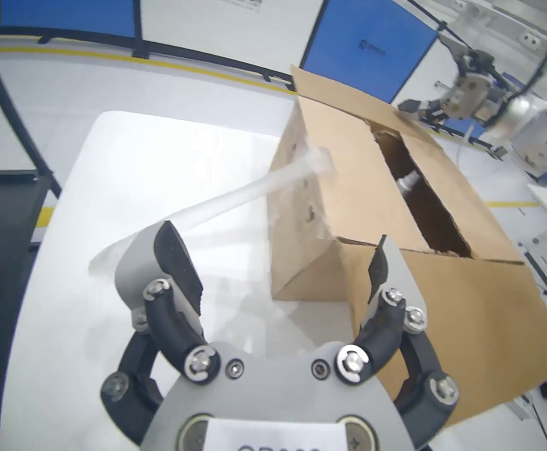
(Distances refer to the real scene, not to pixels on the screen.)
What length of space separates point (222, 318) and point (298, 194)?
17.2cm

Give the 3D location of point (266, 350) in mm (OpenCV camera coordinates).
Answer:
(-13, 148, 237)

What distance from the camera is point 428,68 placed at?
220.3cm

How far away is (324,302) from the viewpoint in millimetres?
295

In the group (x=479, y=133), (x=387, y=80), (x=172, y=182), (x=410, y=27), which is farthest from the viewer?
(x=479, y=133)

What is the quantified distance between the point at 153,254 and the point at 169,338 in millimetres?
37

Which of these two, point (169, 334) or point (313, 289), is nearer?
point (169, 334)

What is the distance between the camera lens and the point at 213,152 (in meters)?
0.39

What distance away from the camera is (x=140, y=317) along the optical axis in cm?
8.2

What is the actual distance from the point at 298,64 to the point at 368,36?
2.351 feet

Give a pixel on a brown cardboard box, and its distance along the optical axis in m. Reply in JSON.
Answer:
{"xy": [362, 170], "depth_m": 0.226}

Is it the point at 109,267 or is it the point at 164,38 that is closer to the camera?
the point at 109,267

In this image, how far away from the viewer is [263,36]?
1742mm

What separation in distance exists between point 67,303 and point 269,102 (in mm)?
2057

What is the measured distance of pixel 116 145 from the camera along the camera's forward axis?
0.33 metres

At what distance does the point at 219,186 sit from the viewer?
1.156ft

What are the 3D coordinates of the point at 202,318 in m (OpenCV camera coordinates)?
(-0.088, 0.108, 0.235)

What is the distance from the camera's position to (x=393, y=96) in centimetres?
251.0
